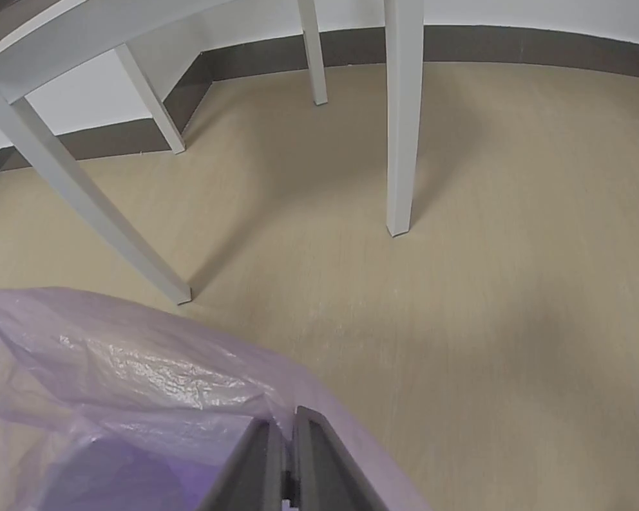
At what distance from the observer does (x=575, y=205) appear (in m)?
0.463

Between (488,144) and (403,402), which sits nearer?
(403,402)

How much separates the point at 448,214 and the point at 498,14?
525 mm

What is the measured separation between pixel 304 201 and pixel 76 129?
600 mm

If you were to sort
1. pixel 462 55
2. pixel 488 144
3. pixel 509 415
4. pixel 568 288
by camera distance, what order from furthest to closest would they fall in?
pixel 462 55
pixel 488 144
pixel 568 288
pixel 509 415

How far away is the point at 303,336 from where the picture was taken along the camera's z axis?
1.390 feet

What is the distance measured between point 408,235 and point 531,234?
186 mm

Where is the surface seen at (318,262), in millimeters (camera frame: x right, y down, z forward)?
(-1, 11, 478)

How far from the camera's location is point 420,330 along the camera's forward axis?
1.333 feet

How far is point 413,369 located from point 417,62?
0.326 m

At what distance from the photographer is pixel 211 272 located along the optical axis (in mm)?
494

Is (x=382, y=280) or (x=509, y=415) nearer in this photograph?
(x=509, y=415)

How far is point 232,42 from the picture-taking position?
71.8cm

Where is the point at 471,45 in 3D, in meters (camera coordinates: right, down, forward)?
(0.365, -0.483, 0.666)

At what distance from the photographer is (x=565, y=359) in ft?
1.167

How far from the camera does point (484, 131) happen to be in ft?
1.877

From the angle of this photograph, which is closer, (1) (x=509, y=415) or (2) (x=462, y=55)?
(1) (x=509, y=415)

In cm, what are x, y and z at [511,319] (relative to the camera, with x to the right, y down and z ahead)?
(24.5, 8.2, 39.4)

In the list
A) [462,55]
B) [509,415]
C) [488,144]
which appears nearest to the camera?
[509,415]

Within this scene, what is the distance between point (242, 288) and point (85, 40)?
0.364m

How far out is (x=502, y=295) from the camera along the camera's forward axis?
1.354 ft

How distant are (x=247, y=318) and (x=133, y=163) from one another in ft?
1.642

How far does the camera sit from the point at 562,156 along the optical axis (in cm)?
51.8
